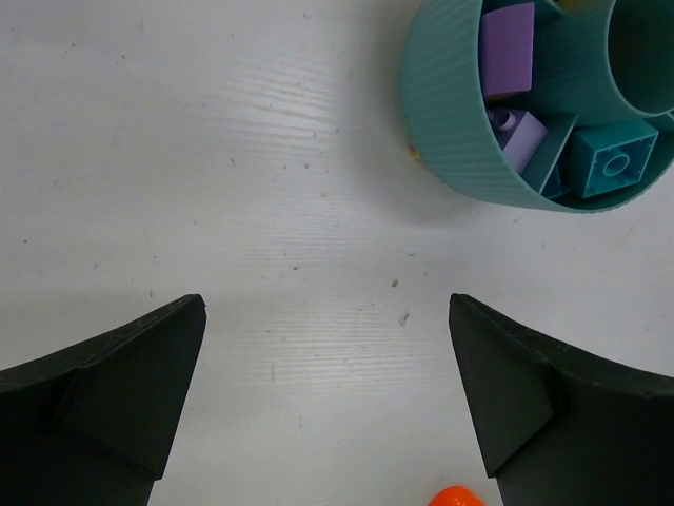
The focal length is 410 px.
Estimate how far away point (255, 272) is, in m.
0.251
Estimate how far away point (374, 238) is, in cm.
27.2
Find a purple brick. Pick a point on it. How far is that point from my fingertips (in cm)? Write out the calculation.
Where the fingertips would meet: pixel (323, 304), depth ≈ 14.9 cm
Purple brick: pixel (507, 32), depth ≈ 16.2 cm
Ahead = object depth − fingertip depth = 16.2 − 14.9 = 1.3 cm
Right of the fingertips ≈ 7.2 cm
Down from the fingertips ≈ -10.6 cm
Total distance = √(ahead² + right² + down²) = √(1.3² + 7.2² + (-10.6)²) = 12.9 cm
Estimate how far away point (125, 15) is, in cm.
20.6
